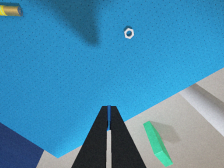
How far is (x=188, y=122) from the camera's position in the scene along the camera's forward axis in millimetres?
1557

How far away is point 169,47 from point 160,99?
12.7 centimetres

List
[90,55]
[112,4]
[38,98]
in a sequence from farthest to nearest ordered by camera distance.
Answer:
[38,98]
[90,55]
[112,4]

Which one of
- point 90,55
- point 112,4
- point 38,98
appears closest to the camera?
point 112,4

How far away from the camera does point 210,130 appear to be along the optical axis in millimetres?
1652

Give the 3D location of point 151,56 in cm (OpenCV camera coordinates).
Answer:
(8.3, -5.7, 25.4)

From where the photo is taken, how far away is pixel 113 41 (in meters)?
0.237

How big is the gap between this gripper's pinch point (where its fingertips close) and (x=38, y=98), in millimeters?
211

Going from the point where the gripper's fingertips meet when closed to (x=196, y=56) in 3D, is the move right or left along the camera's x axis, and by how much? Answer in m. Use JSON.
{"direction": "right", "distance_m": 0.182}

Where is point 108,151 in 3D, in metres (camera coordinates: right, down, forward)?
(-0.052, 0.953, 1.735)

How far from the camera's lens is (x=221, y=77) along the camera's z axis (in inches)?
50.40

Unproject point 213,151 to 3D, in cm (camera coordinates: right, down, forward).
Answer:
(154.6, 102.7, 187.0)

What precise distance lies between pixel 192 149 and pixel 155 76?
214.0 cm

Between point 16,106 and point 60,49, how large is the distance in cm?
18.4

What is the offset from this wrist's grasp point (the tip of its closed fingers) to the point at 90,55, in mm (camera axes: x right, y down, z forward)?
(-39, -90, 92)

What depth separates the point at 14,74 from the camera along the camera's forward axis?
25.7 centimetres

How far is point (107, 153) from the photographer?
1757 millimetres

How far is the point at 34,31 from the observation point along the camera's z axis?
8.72 inches

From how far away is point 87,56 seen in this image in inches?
9.71

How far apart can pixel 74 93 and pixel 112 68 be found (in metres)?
0.105

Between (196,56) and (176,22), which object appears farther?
(196,56)

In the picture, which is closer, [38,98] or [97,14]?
[97,14]

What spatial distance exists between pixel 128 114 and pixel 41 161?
205.5 centimetres

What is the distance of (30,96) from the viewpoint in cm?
28.2

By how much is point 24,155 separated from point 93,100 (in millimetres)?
369

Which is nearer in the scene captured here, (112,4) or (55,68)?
(112,4)
